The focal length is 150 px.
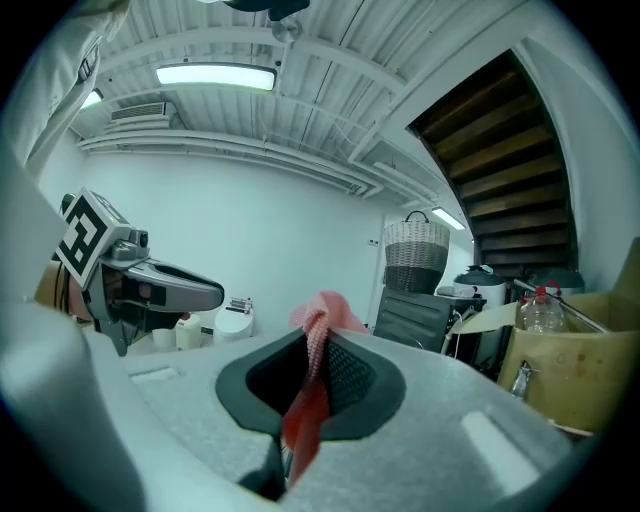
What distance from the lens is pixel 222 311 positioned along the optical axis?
1545mm

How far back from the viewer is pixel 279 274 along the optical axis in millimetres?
2028

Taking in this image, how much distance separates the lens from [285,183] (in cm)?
211.1

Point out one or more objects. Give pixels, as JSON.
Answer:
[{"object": "pink cloth", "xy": [323, 310]}]

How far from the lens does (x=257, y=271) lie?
76.30 inches

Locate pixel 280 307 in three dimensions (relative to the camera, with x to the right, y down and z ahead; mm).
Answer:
(-515, 775, 2008)

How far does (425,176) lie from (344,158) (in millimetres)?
1283

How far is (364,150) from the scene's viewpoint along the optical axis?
164.6 cm

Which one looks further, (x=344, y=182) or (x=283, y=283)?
(x=344, y=182)

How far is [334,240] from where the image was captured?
231.7 cm

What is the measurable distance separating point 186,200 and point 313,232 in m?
1.898

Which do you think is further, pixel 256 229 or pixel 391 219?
pixel 391 219

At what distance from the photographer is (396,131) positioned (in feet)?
3.991

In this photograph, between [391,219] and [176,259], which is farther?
[391,219]

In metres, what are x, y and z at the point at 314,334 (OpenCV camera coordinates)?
(-0.002, 0.050, 0.084)

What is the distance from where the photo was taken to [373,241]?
255.7 cm

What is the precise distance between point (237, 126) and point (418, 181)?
9.187 ft

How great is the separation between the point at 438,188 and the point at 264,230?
111.87 inches
